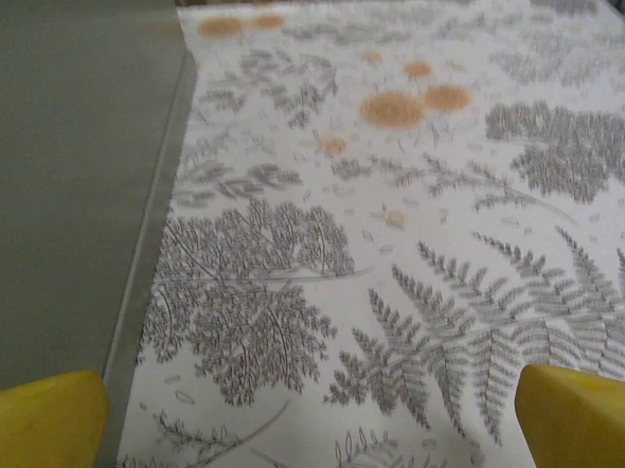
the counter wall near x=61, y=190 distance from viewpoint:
13 cm
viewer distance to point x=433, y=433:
15 cm
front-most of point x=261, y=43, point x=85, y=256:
Point x=85, y=256
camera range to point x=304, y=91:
29 cm
